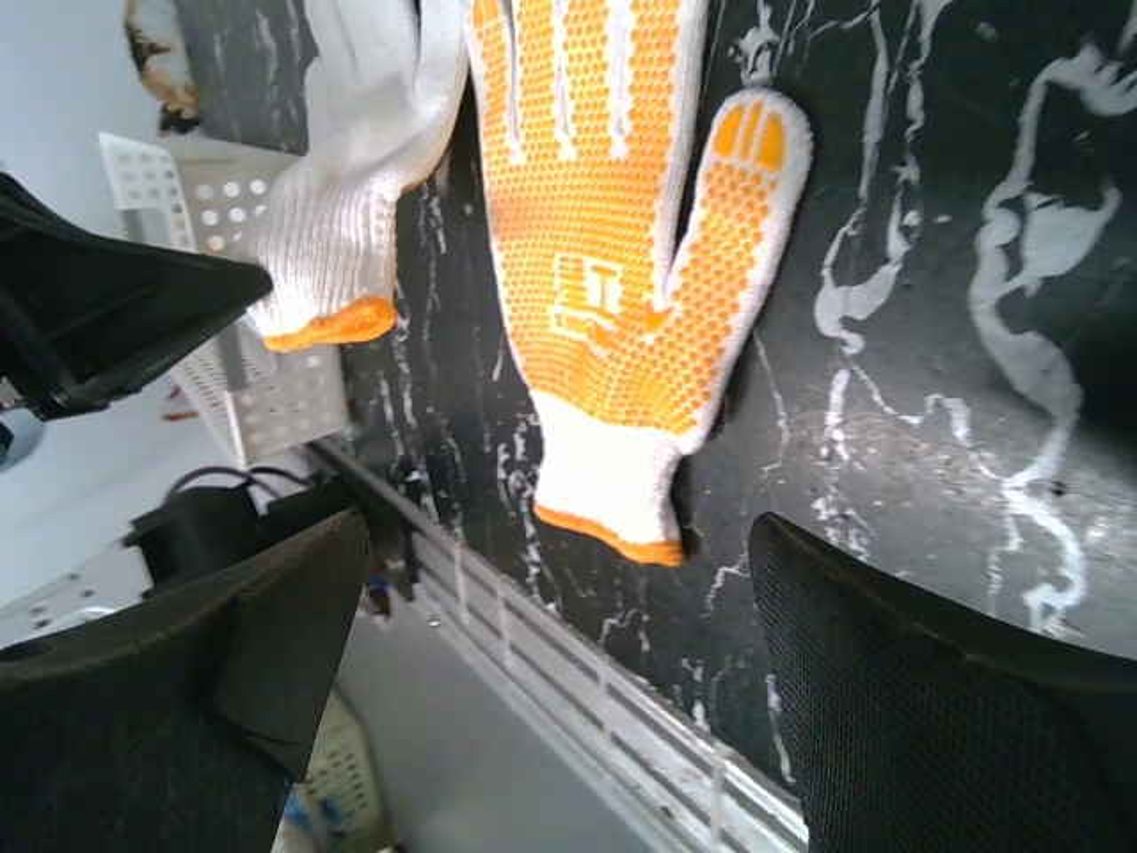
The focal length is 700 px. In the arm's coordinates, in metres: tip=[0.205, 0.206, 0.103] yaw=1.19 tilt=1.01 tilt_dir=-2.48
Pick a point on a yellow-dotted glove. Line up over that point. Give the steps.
Yellow-dotted glove: at (626, 327)
Going straight down, the gripper lands at: (815, 427)
Offset right in the picture ≈ -0.063 m
Offset up in the picture ≈ 0.018 m
Picture right, in the arm's axes = (cos(yaw), sin(yaw)) = (cos(1.19), sin(1.19)) = (0.372, 0.928)
Picture up, in the arm's axes = (-sin(yaw), cos(yaw)) = (-0.928, 0.372)
Move = offset right × picture right + offset up × picture up = -0.063 × (0.372, 0.928) + 0.018 × (-0.928, 0.372) = (-0.040, -0.052) m
Target = tip + move = (0.205, 0.206) + (-0.040, -0.052) = (0.165, 0.154) m
Distance to move = √((-0.040)² + (-0.052)²) = 0.066 m
Lined up before moving (within 0.02 m)? 0.066 ≥ 0.02, so no
